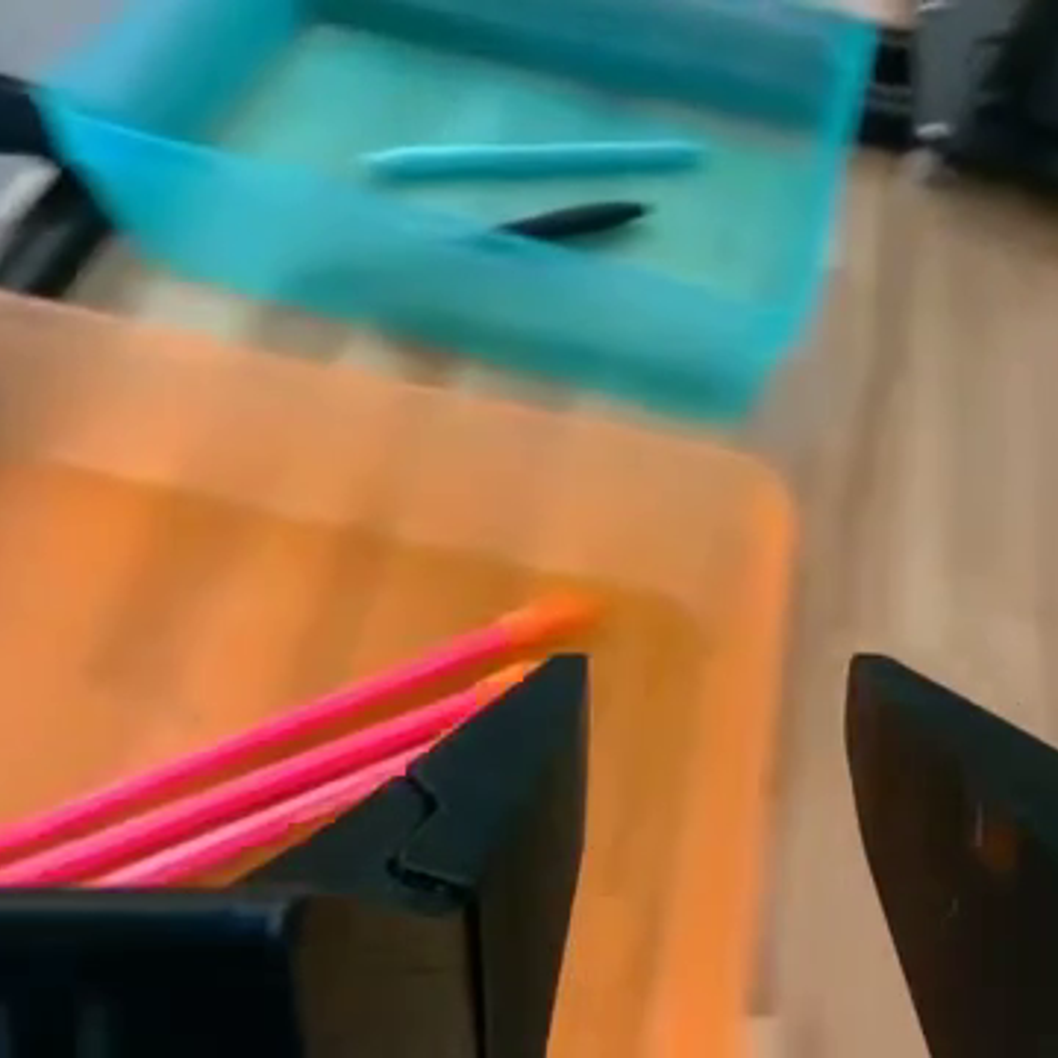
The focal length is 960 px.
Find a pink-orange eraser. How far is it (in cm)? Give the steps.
Location: (559, 615)
Opposite edges: (506, 632), (596, 603)
Apparent size = √((596 - 506)² + (632 - 603)²) = 95 px
Actual size ≈ 3.0 cm
Depth = focal length · actual size / apparent size = 960 · 3.0 / 95 = 30.3 cm
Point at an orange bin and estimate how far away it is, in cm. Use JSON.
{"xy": [83, 530], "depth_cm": 28.7}
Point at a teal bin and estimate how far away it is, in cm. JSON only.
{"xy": [224, 101], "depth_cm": 38.0}
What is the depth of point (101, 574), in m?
0.280
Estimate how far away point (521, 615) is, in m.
0.288
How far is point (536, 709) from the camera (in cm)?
8.8
